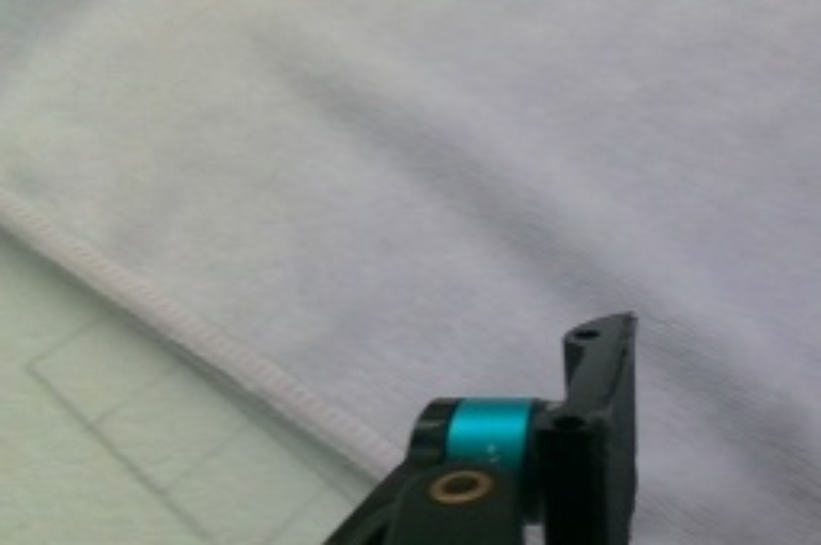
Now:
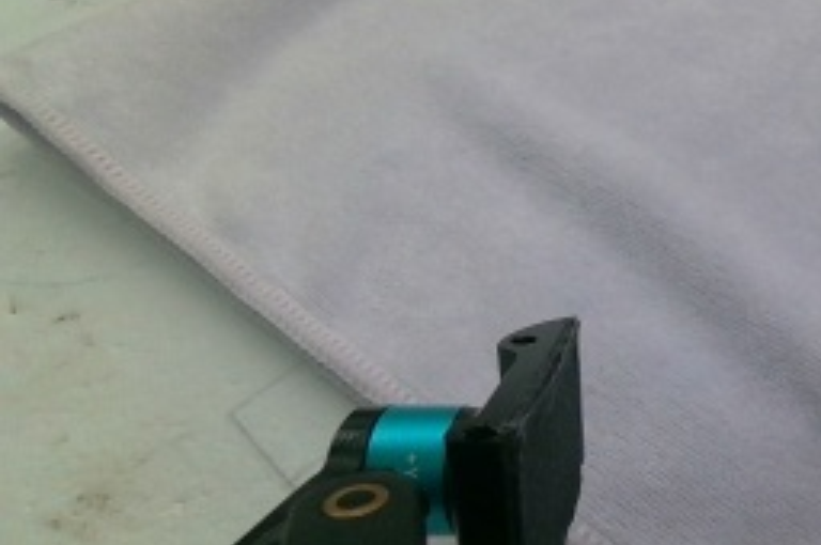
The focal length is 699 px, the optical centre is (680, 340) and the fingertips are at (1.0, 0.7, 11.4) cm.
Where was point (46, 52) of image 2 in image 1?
out of view
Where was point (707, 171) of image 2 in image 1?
[532, 116]
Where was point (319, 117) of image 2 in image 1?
[133, 72]
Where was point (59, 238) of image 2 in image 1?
out of view
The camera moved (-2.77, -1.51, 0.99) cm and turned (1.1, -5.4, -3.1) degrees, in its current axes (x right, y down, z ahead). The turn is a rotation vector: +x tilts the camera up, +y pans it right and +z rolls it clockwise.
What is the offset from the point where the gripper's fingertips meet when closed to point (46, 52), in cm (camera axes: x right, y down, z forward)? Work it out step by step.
In image 1: out of view, so can't triangulate
Depth ≈ 21.0 cm
Right of the camera ≈ -19.2 cm
Down from the camera ≈ -8.7 cm
From the fingertips = (right, down, depth) - fingertips = (-19.2, -8.7, 21.0) - (1.0, 0.7, 11.4) = (-20.2, -9.4, 9.6) cm
Between the fingers? no
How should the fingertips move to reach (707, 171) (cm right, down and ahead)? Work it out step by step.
In image 1: (532, 116)
Lens distortion: small
Without the rotation = (532, 116) rotated by (-1.1, 5.4, 3.1) degrees = (612, 128)
Disparity in x = 612 - 707 = -95 px
Pixels from centre = 612 - 680 = -68 px
Depth = (focal length · move right - pixels from centre · move ahead) / disparity = (699 · (-2.77) - (-68) · 0.99) / (-95) = (-1936.23 - (-67.32)) / (-95) = -1868.91 / (-95) = 19.7 cm
Right of the camera = (x - centre x) · depth / focal length = (707 - 680) · 19.7 / 699 = 0.8 cm
Down from the camera = (y - centre y) · depth / focal length = (171 - 340) · 19.7 / 699 = -4.8 cm
From the fingertips = (right, down, depth) - fingertips = (0.8, -4.8, 19.7) - (1.0, 0.7, 11.4) = (-0.2, -5.5, 8.3) cm
Between the fingers? no
